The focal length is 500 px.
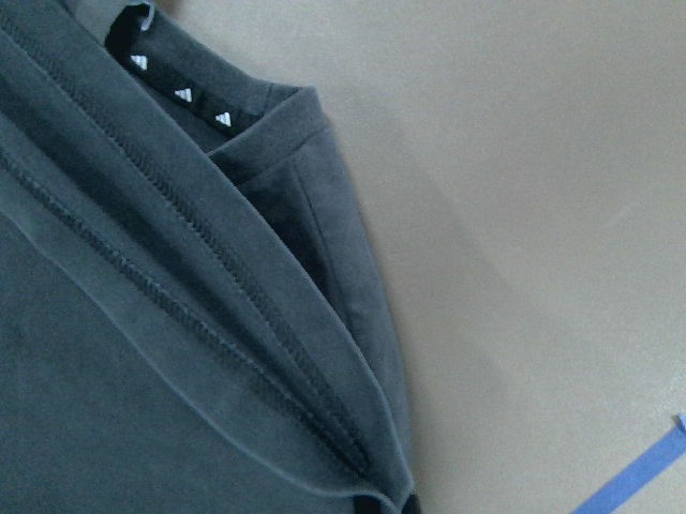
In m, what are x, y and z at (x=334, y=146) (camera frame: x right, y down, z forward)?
(-0.004, -0.041, 0.186)

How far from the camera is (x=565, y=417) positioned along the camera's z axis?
18.9cm

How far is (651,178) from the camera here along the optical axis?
0.595ft

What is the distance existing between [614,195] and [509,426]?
0.313ft

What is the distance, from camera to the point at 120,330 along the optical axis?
0.615 feet

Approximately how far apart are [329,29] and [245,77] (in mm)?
36

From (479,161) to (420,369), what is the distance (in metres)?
0.082

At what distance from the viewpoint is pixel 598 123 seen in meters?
0.181

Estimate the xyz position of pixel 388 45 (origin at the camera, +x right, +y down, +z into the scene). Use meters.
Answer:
(0.016, -0.078, 0.184)

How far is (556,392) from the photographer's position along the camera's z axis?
0.189 metres

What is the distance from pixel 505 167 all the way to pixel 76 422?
0.199m

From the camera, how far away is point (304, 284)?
0.575 feet

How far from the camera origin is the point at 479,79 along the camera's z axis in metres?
0.183

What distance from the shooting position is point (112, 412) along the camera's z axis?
201 mm

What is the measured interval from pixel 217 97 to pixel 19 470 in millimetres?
176

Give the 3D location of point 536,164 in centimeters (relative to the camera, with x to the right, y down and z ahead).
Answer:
(7.1, -3.4, 18.3)

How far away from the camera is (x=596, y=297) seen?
7.31 inches

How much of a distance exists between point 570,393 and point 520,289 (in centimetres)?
4.5
